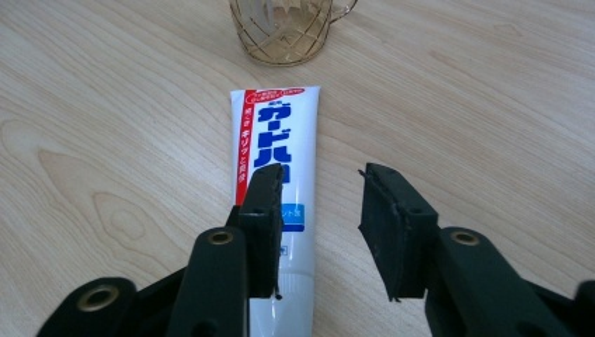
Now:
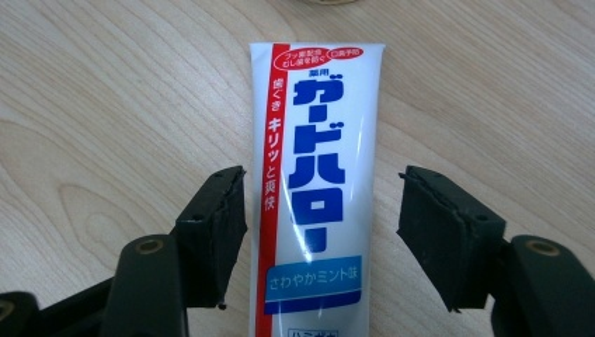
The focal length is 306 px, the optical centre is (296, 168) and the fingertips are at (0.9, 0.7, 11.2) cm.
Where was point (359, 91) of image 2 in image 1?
[301, 111]
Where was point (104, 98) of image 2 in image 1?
[129, 135]
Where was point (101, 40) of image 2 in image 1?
[129, 98]
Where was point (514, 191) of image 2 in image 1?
[422, 173]
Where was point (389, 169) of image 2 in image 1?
[331, 165]
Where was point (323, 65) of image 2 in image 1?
[278, 99]
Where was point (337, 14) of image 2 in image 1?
[290, 72]
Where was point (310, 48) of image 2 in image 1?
[270, 90]
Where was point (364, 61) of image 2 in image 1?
[305, 95]
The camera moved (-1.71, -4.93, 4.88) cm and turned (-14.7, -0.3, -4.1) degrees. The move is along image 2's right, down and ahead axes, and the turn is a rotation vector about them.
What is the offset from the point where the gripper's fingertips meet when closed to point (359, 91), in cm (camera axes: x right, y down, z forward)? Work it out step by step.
Same point in image 1: (301, 111)
Lens distortion: small
Without the rotation = (301, 111) rotated by (14.7, 0.3, 4.1) degrees = (311, 24)
Shift in y = 24 − 91 = -67 px
Pixels from centre = 24 − 168 = -144 px
Depth = (focal length × move down − pixels from centre × move ahead) ÷ shift = (306 × (-4.93) − (-144) × 4.88) ÷ (-67) = (-1508.58 − (-702.72)) ÷ (-67) = -805.86 ÷ (-67) = 12.0 cm
Right of the camera = (x − centre x) × depth ÷ focal length = (359 − 296) × 12.0 ÷ 306 = 2.5 cm
Down from the camera = (y − centre y) × depth ÷ focal length = (91 − 168) × 12.0 ÷ 306 = -3.0 cm
Offset = (right, down, depth) − fingertips = (2.5, -3.0, 12.0) − (0.9, 0.7, 11.2) = (1.6, -3.7, 0.8) cm
Between the fingers? no
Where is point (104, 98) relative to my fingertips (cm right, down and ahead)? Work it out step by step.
Same point in image 1: (129, 135)
Lens distortion: small
Without the rotation = (129, 135) rotated by (14.7, 0.3, 4.1) degrees = (126, 39)
Shift in y = 39 − 98 = -59 px
Pixels from centre = 39 − 168 = -129 px
Depth = (focal length × move down − pixels from centre × move ahead) ÷ shift = (306 × (-4.93) − (-129) × 4.88) ÷ (-59) = (-1508.58 − (-629.52)) ÷ (-59) = -879.06 ÷ (-59) = 14.9 cm
Right of the camera ≈ -9.5 cm
Down from the camera ≈ -3.4 cm
Offset = (right, down, depth) − fingertips = (-9.5, -3.4, 14.9) − (0.9, 0.7, 11.2) = (-10.4, -4.1, 3.7) cm
Between the fingers? no
